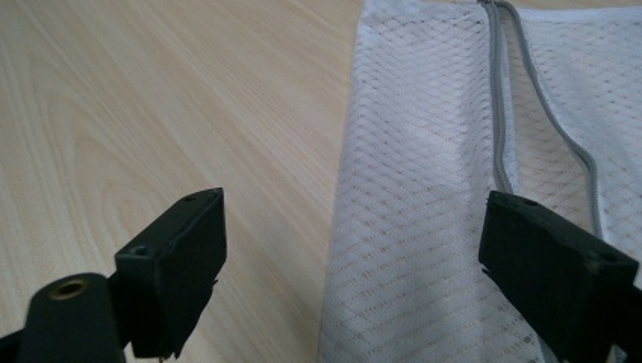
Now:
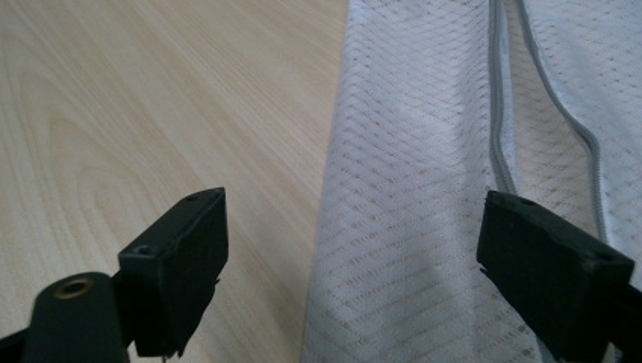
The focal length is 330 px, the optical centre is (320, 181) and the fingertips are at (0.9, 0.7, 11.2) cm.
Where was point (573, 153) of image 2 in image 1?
[572, 171]
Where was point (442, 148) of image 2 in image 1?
[448, 167]
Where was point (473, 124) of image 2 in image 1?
[477, 144]
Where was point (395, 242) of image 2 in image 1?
[405, 256]
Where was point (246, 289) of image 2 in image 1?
[263, 301]
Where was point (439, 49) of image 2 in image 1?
[443, 71]
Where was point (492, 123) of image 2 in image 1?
[495, 142]
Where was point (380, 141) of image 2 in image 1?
[389, 160]
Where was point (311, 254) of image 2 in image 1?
[325, 268]
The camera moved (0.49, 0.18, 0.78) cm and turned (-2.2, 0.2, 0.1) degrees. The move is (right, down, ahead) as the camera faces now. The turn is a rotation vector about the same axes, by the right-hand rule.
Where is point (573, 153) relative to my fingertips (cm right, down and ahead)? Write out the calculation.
Match in image 1: (572, 171)
Lens distortion: small
Without the rotation = (572, 171) rotated by (2.2, -0.2, -0.1) degrees = (571, 158)
Parallax in y = 158 − 153 = 5 px, too small to triangulate
Depth by eye ≈ 14.3 cm
Right of the camera = (x − centre x) × depth / focal length = (573 − 320) × 14.3 / 330 = 11.0 cm
Down from the camera = (y − centre y) × depth / focal length = (153 − 181) × 14.3 / 330 = -1.2 cm
From the fingertips = (right, down, depth) − fingertips = (11.0, -1.2, 14.3) − (0.9, 0.7, 11.2) = (10.1, -1.9, 3.1) cm
Between the fingers? no
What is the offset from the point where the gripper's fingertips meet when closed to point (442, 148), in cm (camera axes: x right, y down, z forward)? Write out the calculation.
Match in image 1: (448, 167)
Lens distortion: small
Without the rotation = (448, 167) rotated by (2.2, -0.2, -0.1) degrees = (447, 154)
Parallax in y = 154 − 148 = 6 px, too small to triangulate
Depth by eye ≈ 14.6 cm
Right of the camera = (x − centre x) × depth / focal length = (442 − 320) × 14.6 / 330 = 5.4 cm
Down from the camera = (y − centre y) × depth / focal length = (148 − 181) × 14.6 / 330 = -1.5 cm
From the fingertips = (right, down, depth) − fingertips = (5.4, -1.5, 14.6) − (0.9, 0.7, 11.2) = (4.5, -2.2, 3.4) cm
Between the fingers? no
